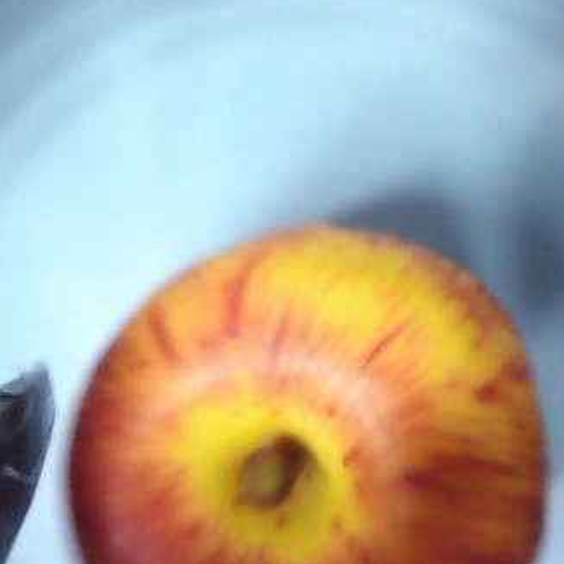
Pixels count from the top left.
Relative to the blue plate located at (228, 49), is the apple closer to or farther from the camera?
Answer: closer
The blue plate located at (228, 49) stays where it is. Does the apple need to move up or down in the image to get there?
Answer: up
what side of the gripper is the blue plate located at (228, 49) on, horizontally speaking, in this image?
Answer: left
